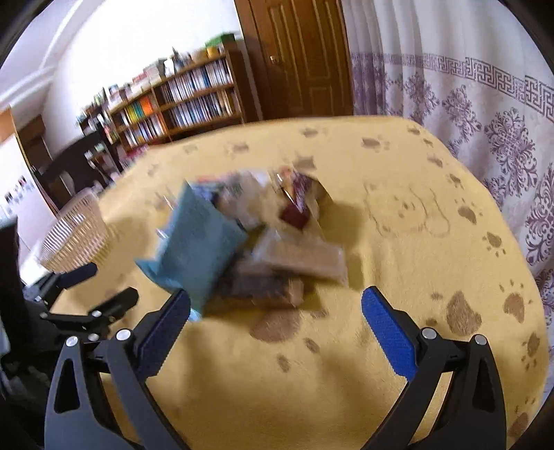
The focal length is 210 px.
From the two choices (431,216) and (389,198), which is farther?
(389,198)

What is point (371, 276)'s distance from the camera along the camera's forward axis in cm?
16.8

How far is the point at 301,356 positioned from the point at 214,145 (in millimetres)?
473

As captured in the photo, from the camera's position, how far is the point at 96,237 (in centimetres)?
25.2

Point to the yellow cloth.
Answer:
(398,263)

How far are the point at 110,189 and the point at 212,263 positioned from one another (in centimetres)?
46.6

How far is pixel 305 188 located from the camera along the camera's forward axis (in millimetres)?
198

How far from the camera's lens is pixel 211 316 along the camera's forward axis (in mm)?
171

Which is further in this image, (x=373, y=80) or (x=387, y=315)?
(x=373, y=80)

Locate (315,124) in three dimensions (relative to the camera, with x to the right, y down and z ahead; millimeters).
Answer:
(92, -238, 444)

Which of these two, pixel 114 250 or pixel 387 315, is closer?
pixel 387 315

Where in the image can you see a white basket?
(74, 239)

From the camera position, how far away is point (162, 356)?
0.069 meters

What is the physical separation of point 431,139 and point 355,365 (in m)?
0.439

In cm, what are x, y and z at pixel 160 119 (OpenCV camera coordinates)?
(-112.1, -105.5, 165.8)

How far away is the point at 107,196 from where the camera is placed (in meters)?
0.403

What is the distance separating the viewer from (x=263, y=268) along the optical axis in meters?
0.175

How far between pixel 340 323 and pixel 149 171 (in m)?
0.506

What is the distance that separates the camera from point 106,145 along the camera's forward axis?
0.690 m
